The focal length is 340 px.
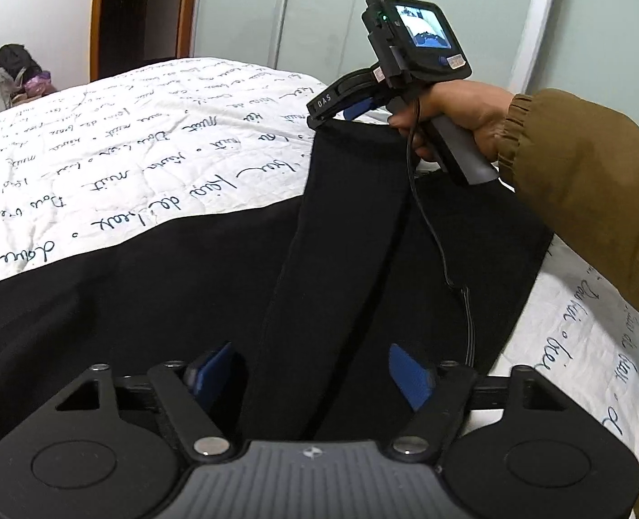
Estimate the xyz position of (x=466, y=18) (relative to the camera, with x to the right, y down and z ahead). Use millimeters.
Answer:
(297, -481, 499)

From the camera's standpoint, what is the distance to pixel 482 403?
0.082 meters

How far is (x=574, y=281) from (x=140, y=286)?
1.089 feet

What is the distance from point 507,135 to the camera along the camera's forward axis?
0.207m

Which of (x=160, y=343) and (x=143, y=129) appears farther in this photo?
(x=143, y=129)

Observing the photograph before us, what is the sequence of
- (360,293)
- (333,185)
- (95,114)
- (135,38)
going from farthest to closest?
(135,38)
(95,114)
(333,185)
(360,293)

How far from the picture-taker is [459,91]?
0.744 ft

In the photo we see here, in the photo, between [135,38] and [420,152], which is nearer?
[420,152]

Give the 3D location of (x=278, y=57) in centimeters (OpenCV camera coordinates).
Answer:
(-12.4, -63.5, 92.2)

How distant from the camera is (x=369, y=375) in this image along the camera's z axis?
0.154 metres

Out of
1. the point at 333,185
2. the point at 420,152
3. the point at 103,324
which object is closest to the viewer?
the point at 103,324

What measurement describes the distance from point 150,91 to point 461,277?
0.511m

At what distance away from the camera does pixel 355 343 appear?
166 millimetres

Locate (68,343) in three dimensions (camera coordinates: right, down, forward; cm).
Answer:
(-12.5, 4.2, 13.1)

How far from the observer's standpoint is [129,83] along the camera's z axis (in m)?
0.477

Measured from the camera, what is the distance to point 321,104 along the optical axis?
1.018 ft

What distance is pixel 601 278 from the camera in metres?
0.246

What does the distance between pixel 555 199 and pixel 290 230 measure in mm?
187

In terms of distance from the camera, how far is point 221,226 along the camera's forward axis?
212mm

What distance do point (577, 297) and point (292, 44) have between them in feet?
3.206

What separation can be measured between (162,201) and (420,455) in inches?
9.45

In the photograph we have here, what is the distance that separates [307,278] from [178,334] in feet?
0.244

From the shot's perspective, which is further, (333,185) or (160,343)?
(333,185)
